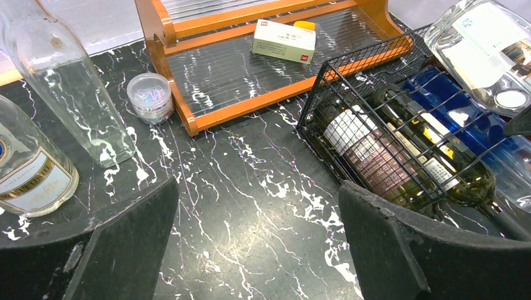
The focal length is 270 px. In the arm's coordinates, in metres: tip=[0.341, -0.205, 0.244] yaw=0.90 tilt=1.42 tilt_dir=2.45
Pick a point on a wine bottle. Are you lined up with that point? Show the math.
Wine bottle: pixel (39, 176)
Where the gripper would land if it went straight down: (231, 257)
Gap right in the picture ≈ -0.210 m
Gap up in the picture ≈ 0.060 m
Picture right, in the arm's axes = (cos(yaw), sin(yaw)) = (cos(0.90), sin(0.90)) = (0.622, 0.783)
Picture up, in the arm's axes = (-sin(yaw), cos(yaw)) = (-0.783, 0.622)
Move = gap right · picture right + gap up · picture up = -0.210 · (0.622, 0.783) + 0.060 · (-0.783, 0.622) = (-0.178, -0.127) m
New position = tip + move = (0.341, -0.205) + (-0.178, -0.127) = (0.163, -0.332) m
Distance to move = √((-0.178)² + (-0.127)²) = 0.219 m
Lined up (within 0.02 m)? 0.219 ≥ 0.02, so no
